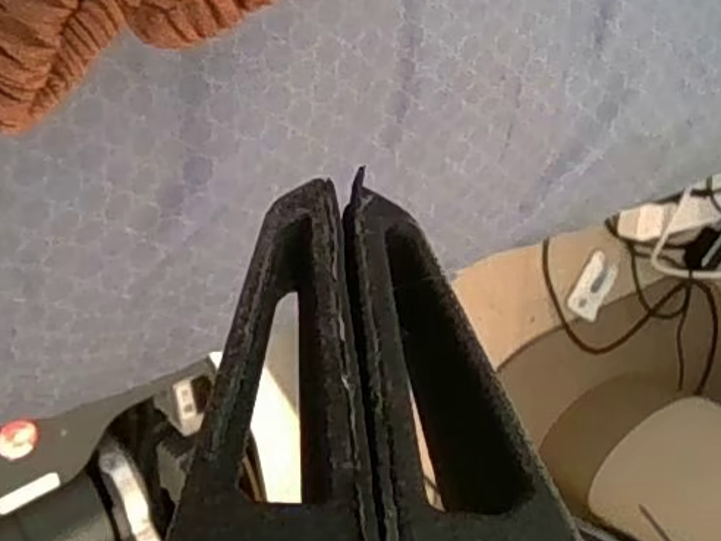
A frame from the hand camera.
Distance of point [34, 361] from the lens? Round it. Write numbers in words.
twenty centimetres
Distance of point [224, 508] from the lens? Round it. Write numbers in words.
eight centimetres
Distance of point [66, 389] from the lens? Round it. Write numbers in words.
twenty-three centimetres
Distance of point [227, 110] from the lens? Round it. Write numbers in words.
twenty centimetres
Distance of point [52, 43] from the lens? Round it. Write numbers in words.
twelve centimetres
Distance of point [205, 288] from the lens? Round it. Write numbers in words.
twenty-three centimetres
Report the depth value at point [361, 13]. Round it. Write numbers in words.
twenty-one centimetres
